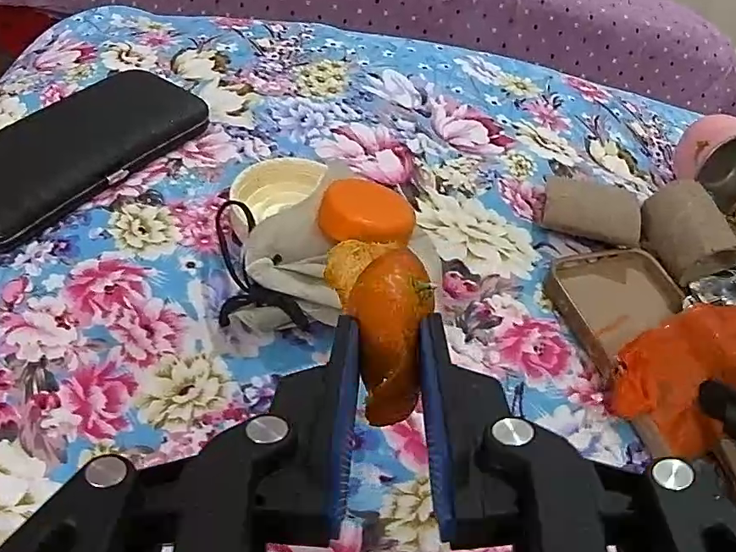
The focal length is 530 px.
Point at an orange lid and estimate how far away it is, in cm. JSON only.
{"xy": [362, 209], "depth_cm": 20.9}
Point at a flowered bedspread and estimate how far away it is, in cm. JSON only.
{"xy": [28, 361], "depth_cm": 15.8}
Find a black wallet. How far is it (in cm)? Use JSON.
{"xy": [28, 174], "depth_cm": 21.8}
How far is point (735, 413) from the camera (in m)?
0.163
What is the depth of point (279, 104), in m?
0.324
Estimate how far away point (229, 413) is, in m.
0.167
